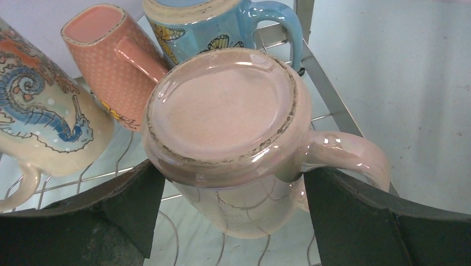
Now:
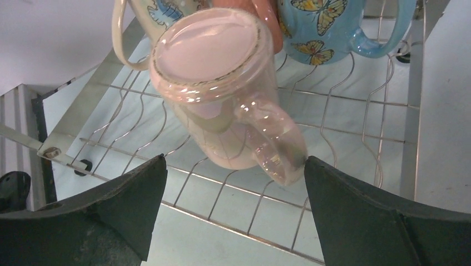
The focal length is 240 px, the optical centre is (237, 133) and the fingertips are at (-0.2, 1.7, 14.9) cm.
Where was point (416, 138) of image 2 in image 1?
[360, 134]
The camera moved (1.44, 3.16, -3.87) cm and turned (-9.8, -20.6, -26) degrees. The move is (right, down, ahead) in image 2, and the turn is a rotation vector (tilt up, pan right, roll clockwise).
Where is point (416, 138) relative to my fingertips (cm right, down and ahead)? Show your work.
Same point in image 1: (360, 134)
Lens distortion: small
With the camera's turn undone = (360, 134) rotated by (9.8, 20.6, 26) degrees = (487, 182)
Disparity in x = 487 - 416 = 71 px
Pixels from centre = 487 - 237 = 250 px
Depth = (focal length × move right - pixels from centre × move ahead) / disparity = (240 × 1.44 - 250 × (-3.87)) / 71 = (345.6 - (-967.5)) / 71 = 1313.1 / 71 = 18.5 cm
Right of the camera ≈ 14.0 cm
Down from the camera ≈ 0.4 cm
From the fingertips = (right, down, depth) - fingertips = (14.0, 0.4, 18.5) - (-0.2, 1.7, 14.9) = (14.2, -1.3, 3.6) cm
Would the fingertips close on that exact spot? no
